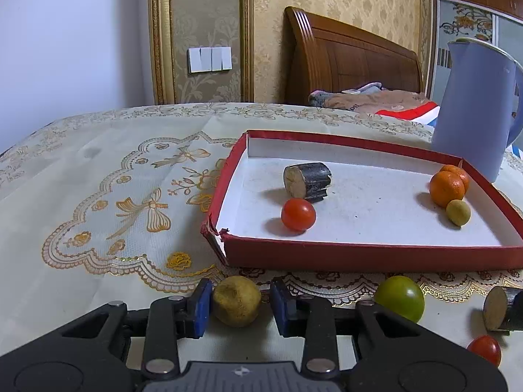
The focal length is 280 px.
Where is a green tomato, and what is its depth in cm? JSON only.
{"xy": [399, 298], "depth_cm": 13.2}
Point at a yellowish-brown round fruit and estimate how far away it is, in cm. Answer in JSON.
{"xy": [237, 300], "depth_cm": 13.7}
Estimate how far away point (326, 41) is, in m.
1.094
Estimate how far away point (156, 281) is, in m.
0.180
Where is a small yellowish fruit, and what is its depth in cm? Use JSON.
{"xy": [458, 213], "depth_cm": 21.4}
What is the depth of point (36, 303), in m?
0.154
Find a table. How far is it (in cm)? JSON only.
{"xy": [72, 211], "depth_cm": 24.9}
